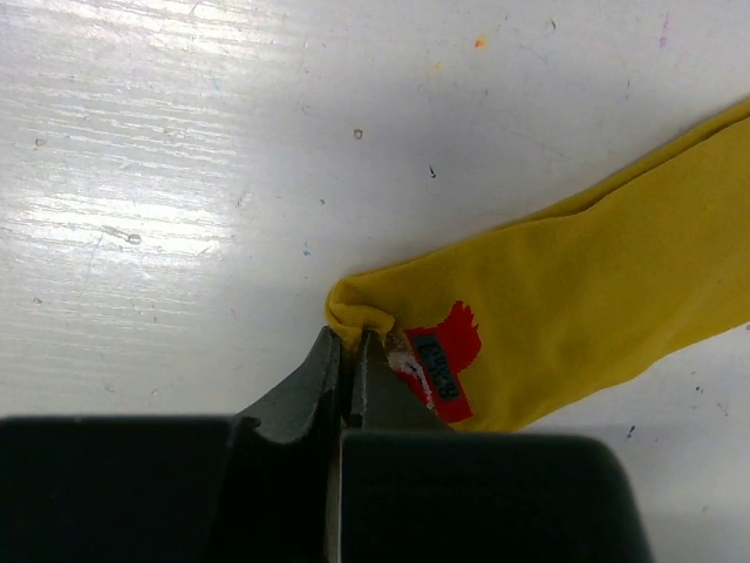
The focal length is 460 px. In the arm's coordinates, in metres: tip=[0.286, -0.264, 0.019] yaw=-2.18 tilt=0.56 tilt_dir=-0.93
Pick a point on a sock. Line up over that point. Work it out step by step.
Sock: pixel (543, 311)
Going straight down, the gripper lands at: (350, 324)
Gap right in the picture ≈ 0.068 m
Gap up in the picture ≈ 0.004 m
Picture right, in the arm's axes = (cos(yaw), sin(yaw)) = (cos(-2.18), sin(-2.18)) = (-0.572, -0.820)
Picture up, in the arm's axes = (-sin(yaw), cos(yaw)) = (0.820, -0.572)
Move = gap right × picture right + gap up × picture up = 0.068 × (-0.572, -0.820) + 0.004 × (0.820, -0.572) = (-0.036, -0.058) m
Target = tip + move = (0.286, -0.264) + (-0.036, -0.058) = (0.250, -0.322) m
Length of the move = √((-0.036)² + (-0.058)²) = 0.068 m
Lined up already (within 0.02 m)? 0.068 ≥ 0.02, so no
